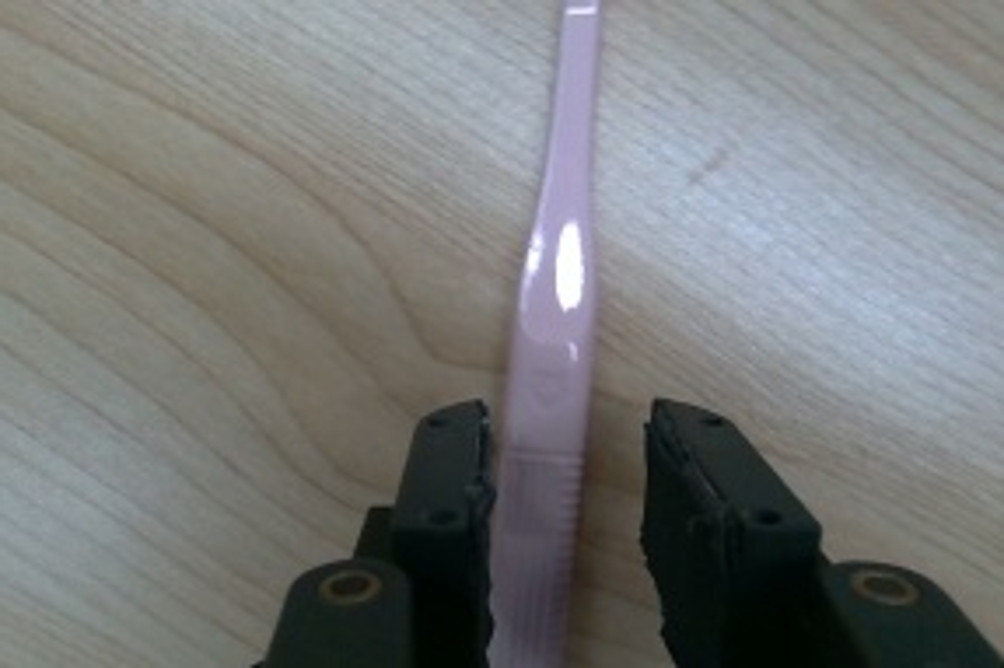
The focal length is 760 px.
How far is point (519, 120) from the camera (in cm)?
11.8
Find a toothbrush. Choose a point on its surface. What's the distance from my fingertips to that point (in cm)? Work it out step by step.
Where the fingertips would meet: at (562, 463), depth ~ 11.2 cm
Toothbrush: at (543, 452), depth ~ 11.9 cm
Ahead = object depth - fingertip depth = 11.9 - 11.2 = 0.7 cm
Right of the fingertips ~ -0.2 cm
Down from the fingertips ~ -0.1 cm
Total distance = sqrt(ahead**2 + right**2 + down**2) = sqrt(0.7**2 + (-0.2)**2 + (-0.1)**2) = 0.7 cm
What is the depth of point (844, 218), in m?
0.12
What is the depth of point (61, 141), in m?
0.12
